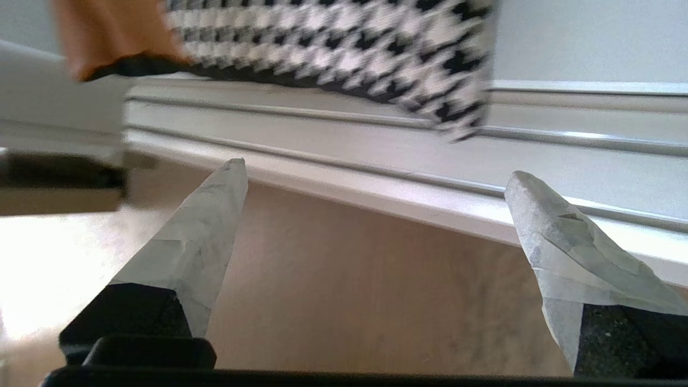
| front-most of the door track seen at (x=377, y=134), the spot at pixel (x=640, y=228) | spot at pixel (x=640, y=228) |
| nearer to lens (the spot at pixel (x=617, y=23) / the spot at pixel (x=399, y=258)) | spot at pixel (x=617, y=23) |
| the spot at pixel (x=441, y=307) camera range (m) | 0.349 |
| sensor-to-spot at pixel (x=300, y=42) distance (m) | 0.204 |
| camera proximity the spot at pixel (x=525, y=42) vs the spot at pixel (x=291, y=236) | spot at pixel (x=525, y=42) |
